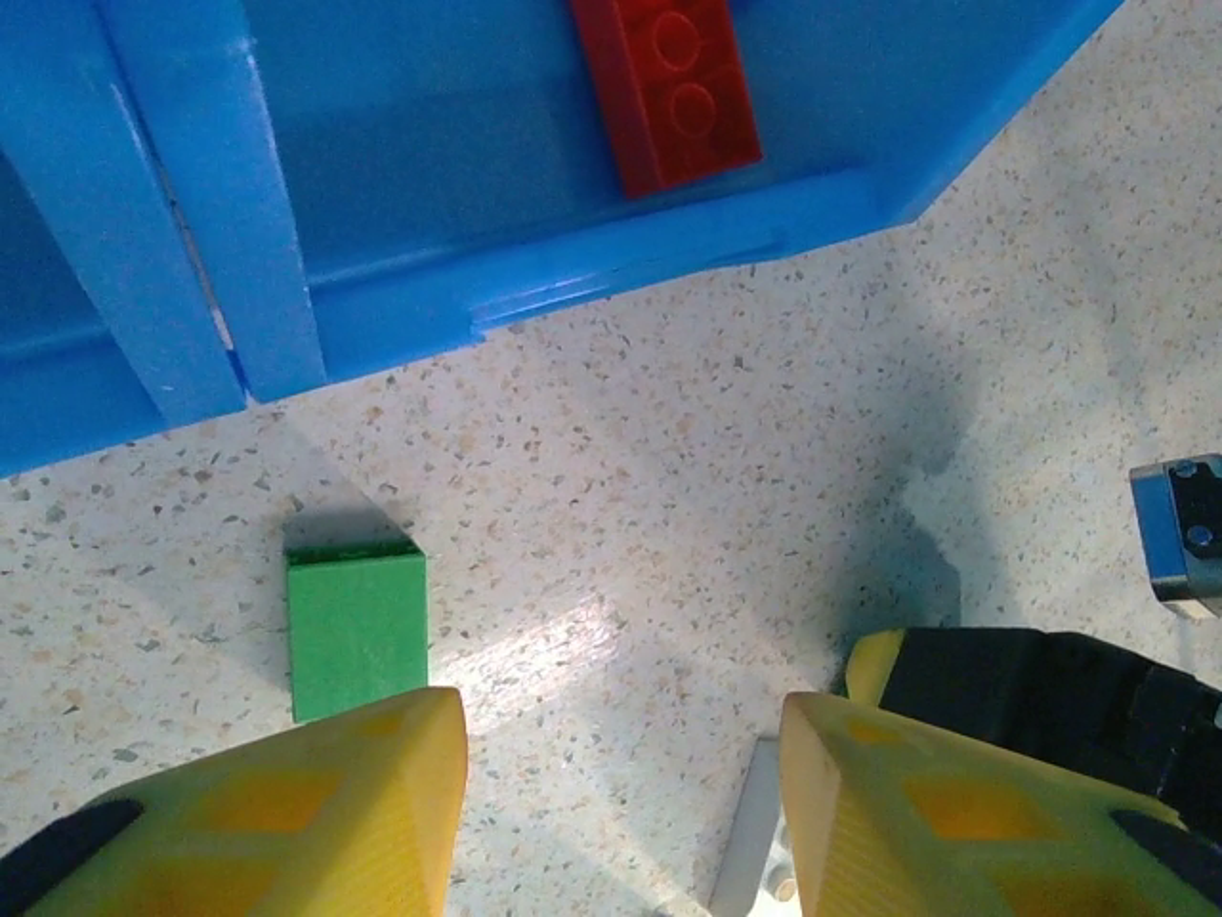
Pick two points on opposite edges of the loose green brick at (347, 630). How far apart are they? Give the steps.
Real size ≈ 3.1 cm
Edges: (291, 632), (427, 628)
Apparent size = √((427 - 291)² + (632 - 628)²) = 136 px
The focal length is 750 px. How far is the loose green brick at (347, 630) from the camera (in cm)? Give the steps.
Distance from the camera = focal length × real size / apparent size = 750 × 3.1 / 136 = 17.1 cm
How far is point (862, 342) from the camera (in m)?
0.250
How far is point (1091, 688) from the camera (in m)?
0.189
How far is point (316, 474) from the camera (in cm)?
18.0
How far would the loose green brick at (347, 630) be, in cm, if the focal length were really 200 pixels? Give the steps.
Distance from the camera = focal length × real size / apparent size = 200 × 3.1 / 136 = 4.6 cm
